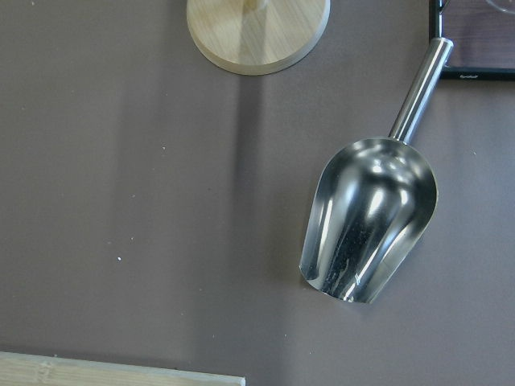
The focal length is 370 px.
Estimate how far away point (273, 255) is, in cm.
35.5
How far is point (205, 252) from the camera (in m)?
0.362
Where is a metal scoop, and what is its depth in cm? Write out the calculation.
Pixel: (374, 204)
Endpoints: (353, 143), (435, 203)
Apparent span = √((435 − 353)² + (203 − 143)²) = 102 px
True span ≈ 8.3 cm
Depth = focal length × true span / apparent span = 370 × 8.3 / 102 = 30.1 cm
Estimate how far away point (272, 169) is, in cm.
36.8
